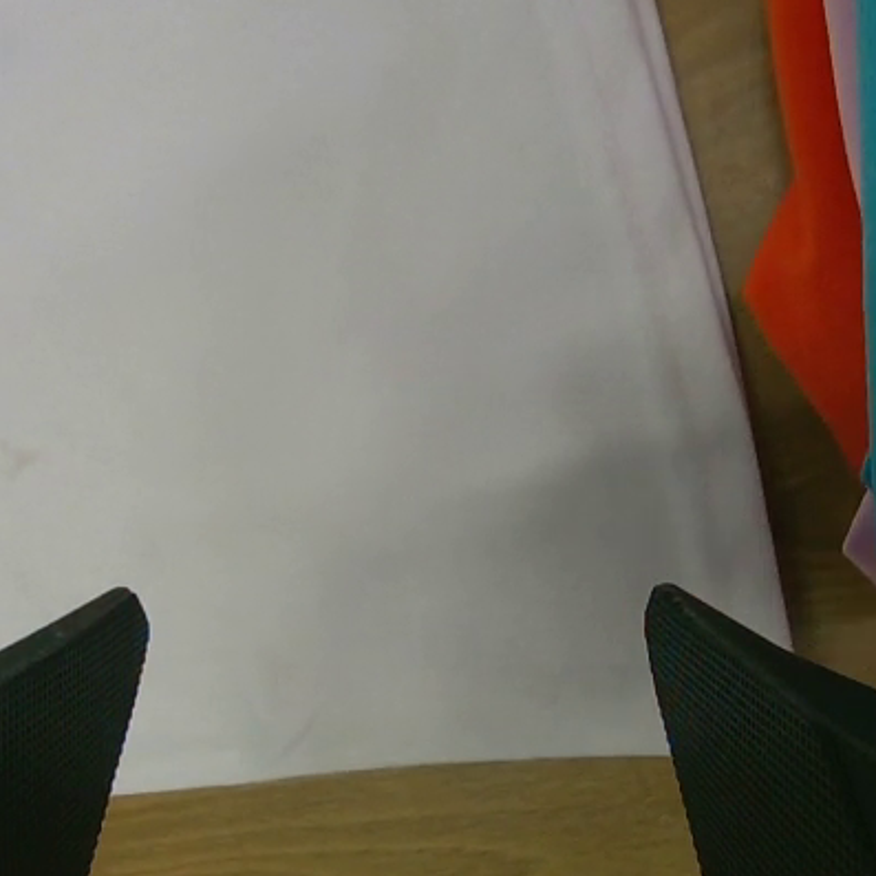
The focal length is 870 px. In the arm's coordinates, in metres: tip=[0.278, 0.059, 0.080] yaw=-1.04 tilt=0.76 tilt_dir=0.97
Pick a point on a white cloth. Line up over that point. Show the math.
White cloth: pixel (270, 294)
Going straight down, the gripper lands at: (504, 520)
Gap right in the image ≈ -0.061 m
Gap up in the image ≈ 0.054 m
Image right, in the arm's axes = (cos(yaw), sin(yaw)) = (cos(-1.04), sin(-1.04)) = (0.506, -0.862)
Image up, in the arm's axes = (-sin(yaw), cos(yaw)) = (0.862, 0.506)
Move = gap right * image right + gap up * image up = -0.061 * (0.506, -0.862) + 0.054 * (0.862, 0.506) = (0.016, 0.080) m
Target = tip + move = (0.278, 0.059) + (0.016, 0.080) = (0.294, 0.139) m
Length of the move = sqrt(0.016^2 + 0.080^2) = 0.082 m
Lined up before the move (within 0.02 m)? 0.082 >= 0.02, so no
